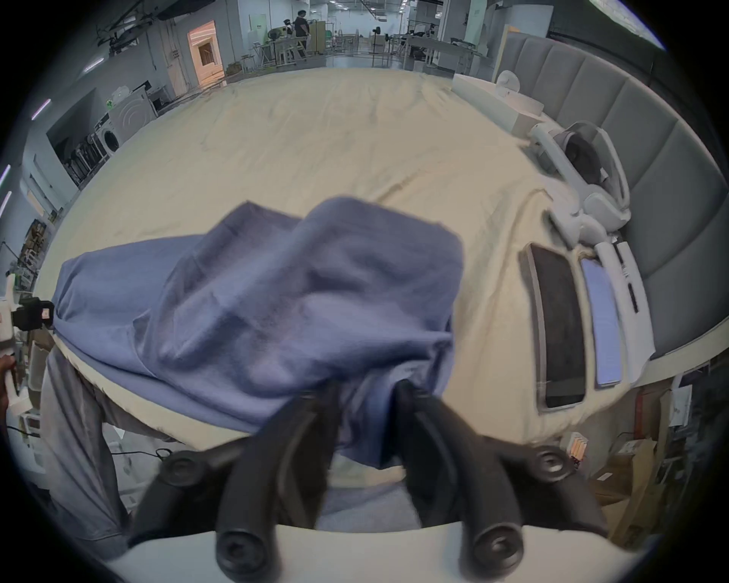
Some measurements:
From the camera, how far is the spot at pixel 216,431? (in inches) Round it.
4 in
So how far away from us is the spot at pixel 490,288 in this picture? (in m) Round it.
0.16 m
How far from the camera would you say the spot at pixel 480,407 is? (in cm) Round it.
13 cm
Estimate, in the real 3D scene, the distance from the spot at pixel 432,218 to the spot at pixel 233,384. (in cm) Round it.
21 cm
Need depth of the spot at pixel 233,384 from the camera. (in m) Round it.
0.11 m
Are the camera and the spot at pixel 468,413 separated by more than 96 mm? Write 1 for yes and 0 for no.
1
